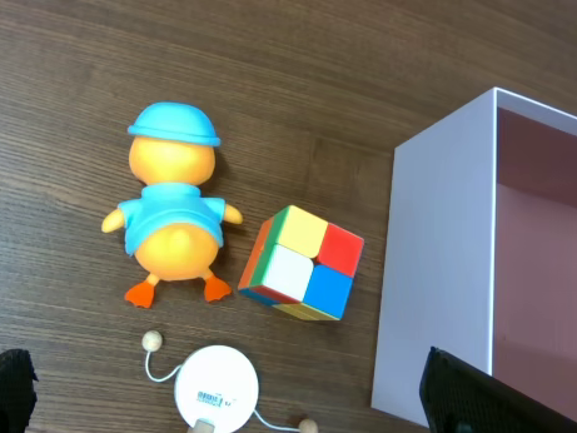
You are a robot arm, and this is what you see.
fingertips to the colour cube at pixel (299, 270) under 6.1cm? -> no
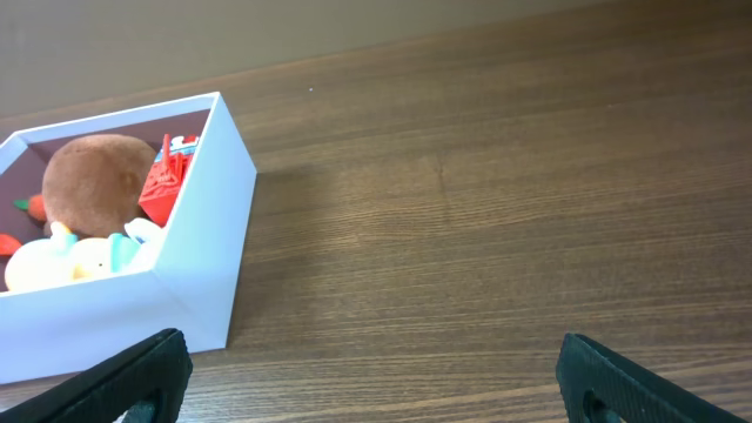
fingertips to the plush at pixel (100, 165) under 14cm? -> no
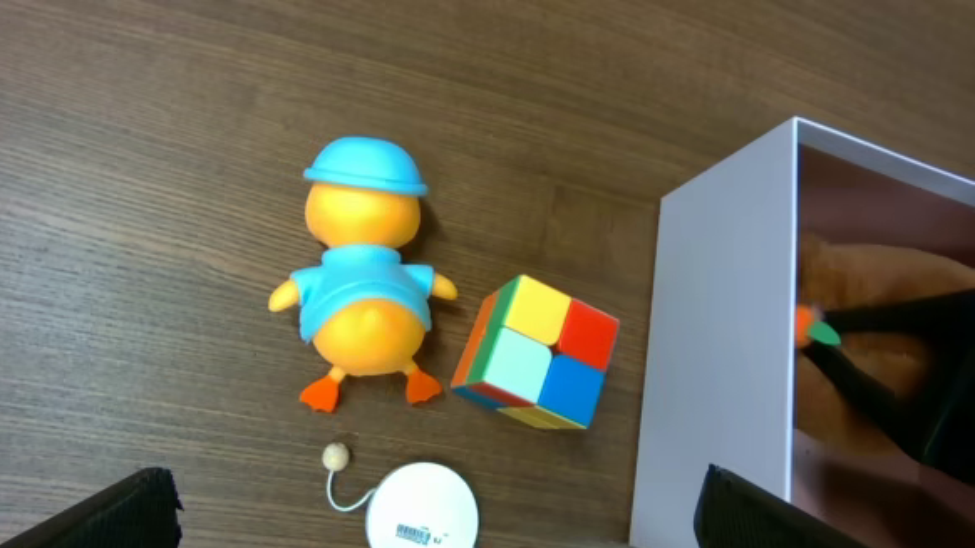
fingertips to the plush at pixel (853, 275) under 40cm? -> yes
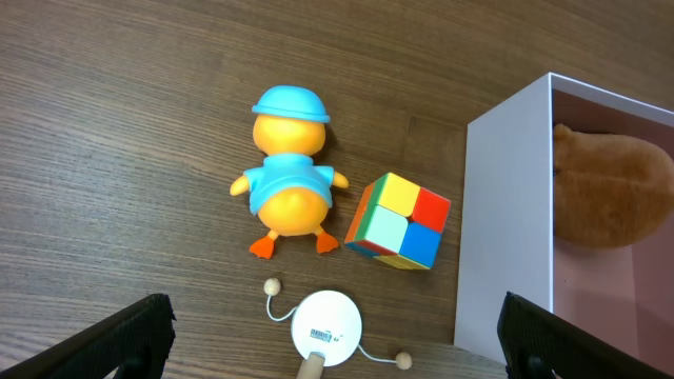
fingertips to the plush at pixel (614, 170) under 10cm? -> no
